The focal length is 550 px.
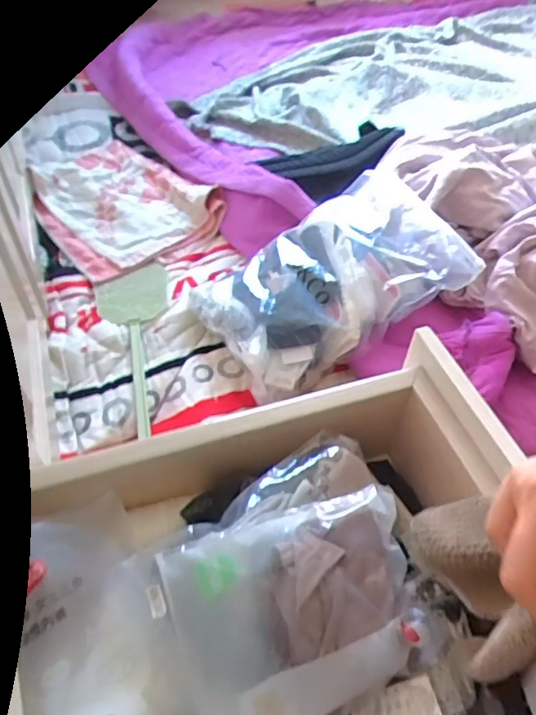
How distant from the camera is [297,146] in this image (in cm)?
122.8

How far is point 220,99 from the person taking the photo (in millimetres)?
1312

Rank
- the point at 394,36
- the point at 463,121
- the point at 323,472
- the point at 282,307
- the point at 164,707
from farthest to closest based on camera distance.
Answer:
the point at 394,36 > the point at 463,121 > the point at 282,307 > the point at 323,472 > the point at 164,707

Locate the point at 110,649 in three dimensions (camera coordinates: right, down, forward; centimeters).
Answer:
(-10.4, 19.3, 36.4)

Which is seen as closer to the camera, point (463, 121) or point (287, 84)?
point (463, 121)

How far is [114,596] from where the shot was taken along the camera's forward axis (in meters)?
0.379

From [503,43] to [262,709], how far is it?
174.5cm

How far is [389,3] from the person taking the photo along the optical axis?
1726mm

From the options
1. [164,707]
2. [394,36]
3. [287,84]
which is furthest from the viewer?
[394,36]

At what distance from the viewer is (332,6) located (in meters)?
1.730

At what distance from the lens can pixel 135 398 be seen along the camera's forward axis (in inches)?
31.03

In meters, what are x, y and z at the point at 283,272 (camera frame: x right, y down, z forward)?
(0.024, -0.128, 0.824)

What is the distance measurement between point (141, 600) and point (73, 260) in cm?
71.9

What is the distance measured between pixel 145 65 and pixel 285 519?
136.9cm

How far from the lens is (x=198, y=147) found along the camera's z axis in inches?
44.23

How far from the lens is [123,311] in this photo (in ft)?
2.916

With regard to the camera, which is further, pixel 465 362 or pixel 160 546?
pixel 465 362

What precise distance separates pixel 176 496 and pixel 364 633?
0.191 metres

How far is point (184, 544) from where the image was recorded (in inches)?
15.32

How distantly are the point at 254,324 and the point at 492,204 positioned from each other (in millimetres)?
415

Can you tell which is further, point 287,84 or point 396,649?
point 287,84

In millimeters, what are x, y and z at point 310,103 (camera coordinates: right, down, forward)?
(100, -594, 1290)

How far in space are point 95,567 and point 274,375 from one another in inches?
16.71
